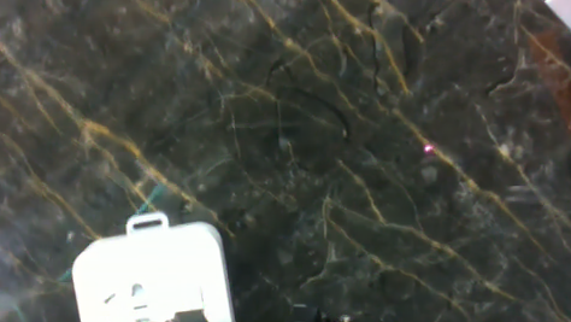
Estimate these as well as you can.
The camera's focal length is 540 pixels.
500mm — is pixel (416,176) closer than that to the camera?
Yes
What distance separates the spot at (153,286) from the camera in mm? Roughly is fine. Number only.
258
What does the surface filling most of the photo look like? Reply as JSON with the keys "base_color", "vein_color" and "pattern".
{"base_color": "dark grey-black", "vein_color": "golden-brown", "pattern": "marble-like"}
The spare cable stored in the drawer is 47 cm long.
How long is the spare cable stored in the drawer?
The spare cable is 47 cm long.
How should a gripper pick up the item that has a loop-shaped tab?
Grip it gently by the tab.
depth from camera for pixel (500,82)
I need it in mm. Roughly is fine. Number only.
295
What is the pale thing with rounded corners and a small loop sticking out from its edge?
It looks like a white plastic object with a loop-shaped tab, though its exact purpose isn't clear.
